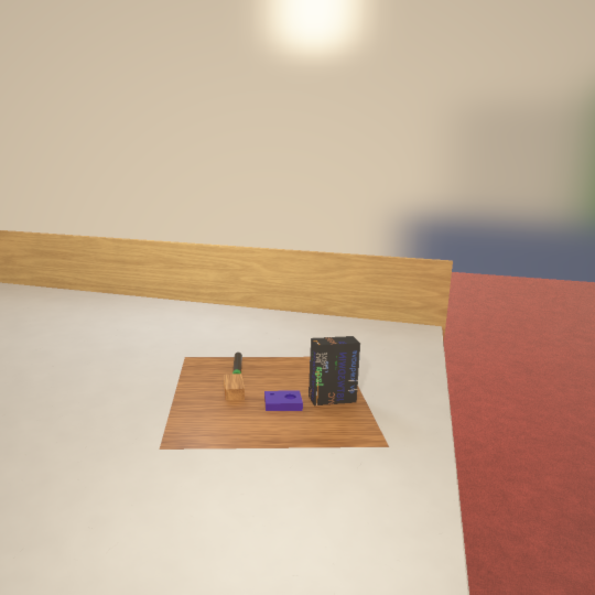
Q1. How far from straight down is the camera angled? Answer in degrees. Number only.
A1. 75

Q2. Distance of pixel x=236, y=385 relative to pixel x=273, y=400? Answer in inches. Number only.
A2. 3

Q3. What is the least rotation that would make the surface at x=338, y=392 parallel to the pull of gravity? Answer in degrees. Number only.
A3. 0

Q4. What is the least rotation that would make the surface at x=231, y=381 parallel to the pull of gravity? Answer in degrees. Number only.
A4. 90

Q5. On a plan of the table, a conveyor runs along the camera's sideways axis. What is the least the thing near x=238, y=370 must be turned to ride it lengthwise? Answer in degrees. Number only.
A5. 85

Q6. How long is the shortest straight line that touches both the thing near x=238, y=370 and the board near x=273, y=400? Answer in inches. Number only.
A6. 4

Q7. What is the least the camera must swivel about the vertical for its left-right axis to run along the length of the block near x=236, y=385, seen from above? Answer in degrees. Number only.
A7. 79

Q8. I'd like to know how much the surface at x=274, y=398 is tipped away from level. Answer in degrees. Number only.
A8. 1

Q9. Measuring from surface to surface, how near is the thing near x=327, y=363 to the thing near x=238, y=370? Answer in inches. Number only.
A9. 6

